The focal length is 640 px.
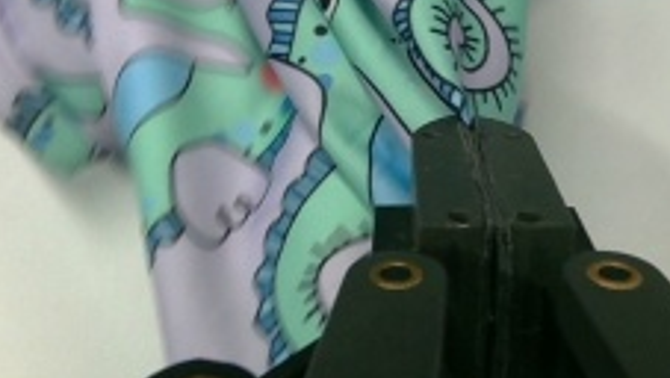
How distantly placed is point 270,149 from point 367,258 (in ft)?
0.267

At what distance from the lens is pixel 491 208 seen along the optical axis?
0.085 meters

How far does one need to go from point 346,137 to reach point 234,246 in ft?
0.109

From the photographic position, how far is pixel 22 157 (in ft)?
0.631

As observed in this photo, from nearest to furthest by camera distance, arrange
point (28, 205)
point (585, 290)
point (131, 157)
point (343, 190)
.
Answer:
1. point (585, 290)
2. point (343, 190)
3. point (131, 157)
4. point (28, 205)

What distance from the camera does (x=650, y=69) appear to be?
0.474ft

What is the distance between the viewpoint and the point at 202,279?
5.32 inches

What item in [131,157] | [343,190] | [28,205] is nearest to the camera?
[343,190]

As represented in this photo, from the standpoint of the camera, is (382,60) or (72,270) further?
(72,270)

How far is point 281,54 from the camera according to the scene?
0.522 feet

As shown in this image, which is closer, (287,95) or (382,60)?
(382,60)

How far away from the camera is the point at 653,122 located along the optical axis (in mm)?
140

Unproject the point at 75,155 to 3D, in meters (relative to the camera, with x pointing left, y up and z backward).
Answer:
(0.069, 0.010, -0.180)

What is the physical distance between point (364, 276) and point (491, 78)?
0.083 meters

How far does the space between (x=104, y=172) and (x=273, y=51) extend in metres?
0.058

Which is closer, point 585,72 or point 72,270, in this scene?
point 585,72

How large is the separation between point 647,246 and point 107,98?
13.7cm

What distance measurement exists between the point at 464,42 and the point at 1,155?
137mm

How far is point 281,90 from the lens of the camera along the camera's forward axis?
16.3 cm

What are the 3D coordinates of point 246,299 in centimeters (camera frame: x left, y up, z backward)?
(1.7, -2.1, -13.1)

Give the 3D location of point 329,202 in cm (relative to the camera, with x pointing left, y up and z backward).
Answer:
(0.1, -0.3, -13.7)

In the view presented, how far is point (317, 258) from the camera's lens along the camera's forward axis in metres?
0.128

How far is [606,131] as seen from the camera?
142mm
